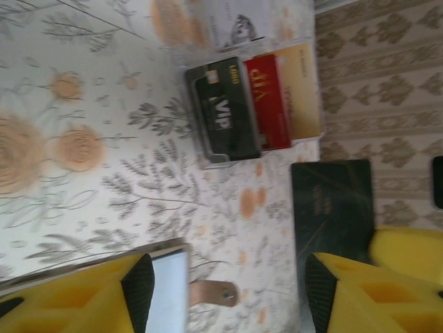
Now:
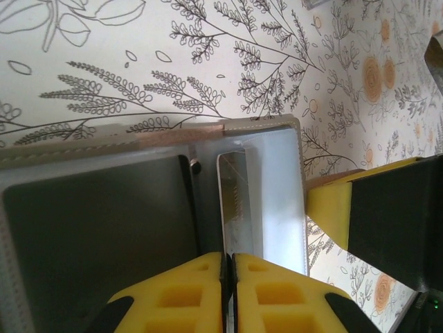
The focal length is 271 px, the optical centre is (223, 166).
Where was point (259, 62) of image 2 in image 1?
[164, 210]
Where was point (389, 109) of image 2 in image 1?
[260, 221]
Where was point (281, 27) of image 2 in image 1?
[181, 185]
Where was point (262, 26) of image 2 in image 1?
[168, 187]
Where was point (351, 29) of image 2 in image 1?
[233, 174]
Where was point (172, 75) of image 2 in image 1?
[106, 230]
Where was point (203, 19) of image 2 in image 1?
[130, 193]
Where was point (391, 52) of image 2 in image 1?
[263, 182]
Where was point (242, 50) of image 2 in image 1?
[153, 206]
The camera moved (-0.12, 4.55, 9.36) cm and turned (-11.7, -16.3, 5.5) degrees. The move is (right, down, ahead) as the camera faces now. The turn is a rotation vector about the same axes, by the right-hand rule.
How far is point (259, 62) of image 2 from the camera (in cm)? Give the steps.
Match in image 1: (164, 210)
Lens distortion: small
Corrected for the turn = (164, 210) rotated by (11.7, 16.3, -5.5) degrees = (244, 155)
Parallax in y = 155 - 62 = 93 px
Pixels from centre = 155 - 166 = -11 px
Depth = (focal length * move down - pixels from centre * move ahead) / parallax = (271 * 4.55 - (-11) * 9.36) / 93 = (1233.05 - (-102.96)) / 93 = 1336.01 / 93 = 14.4 cm
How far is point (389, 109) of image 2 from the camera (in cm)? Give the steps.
Match in image 1: (260, 221)
Lens distortion: small
Corrected for the turn = (260, 221) rotated by (11.7, 16.3, -5.5) degrees = (345, 159)
Parallax in y = 159 - 109 = 50 px
Pixels from centre = 159 - 166 = -7 px
Depth = (focal length * move down - pixels from centre * move ahead) / parallax = (271 * 4.55 - (-7) * 9.36) / 50 = (1233.05 - (-65.52)) / 50 = 1298.57 / 50 = 26.0 cm
